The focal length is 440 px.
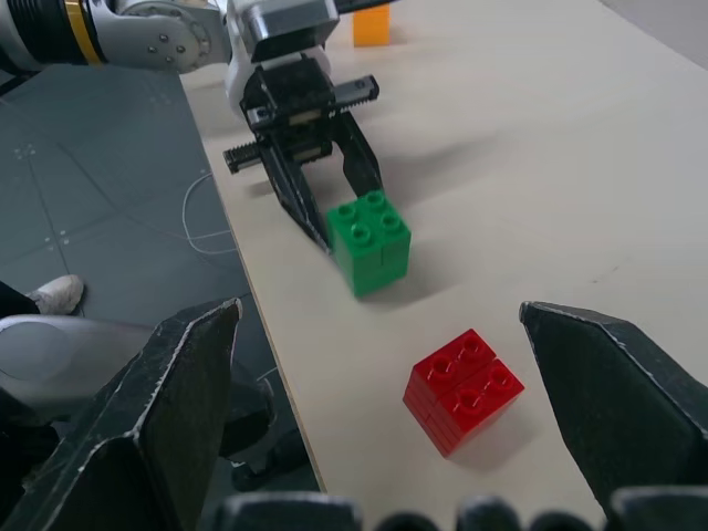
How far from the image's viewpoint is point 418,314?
0.697ft

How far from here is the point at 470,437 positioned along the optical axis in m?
0.170

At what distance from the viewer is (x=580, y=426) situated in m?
0.081

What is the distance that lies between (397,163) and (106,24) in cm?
18.7

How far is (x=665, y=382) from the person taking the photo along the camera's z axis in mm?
64

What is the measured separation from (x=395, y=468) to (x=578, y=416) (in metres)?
0.107

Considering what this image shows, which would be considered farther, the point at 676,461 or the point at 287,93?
the point at 287,93

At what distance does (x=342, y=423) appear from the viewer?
7.22 inches

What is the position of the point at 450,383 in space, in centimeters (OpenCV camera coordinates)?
(3.7, 4.3, 15.9)

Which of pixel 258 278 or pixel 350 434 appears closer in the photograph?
pixel 350 434

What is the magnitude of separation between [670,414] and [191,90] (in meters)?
0.361

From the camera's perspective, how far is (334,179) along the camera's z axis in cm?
26.9

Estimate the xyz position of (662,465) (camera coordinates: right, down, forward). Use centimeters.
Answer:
(4.5, 2.9, 6.2)

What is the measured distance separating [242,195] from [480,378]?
17.6 centimetres

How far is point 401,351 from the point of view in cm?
20.2

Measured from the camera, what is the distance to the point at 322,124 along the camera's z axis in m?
0.243

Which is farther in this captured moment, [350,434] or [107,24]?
[107,24]

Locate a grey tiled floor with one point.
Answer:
(100, 210)
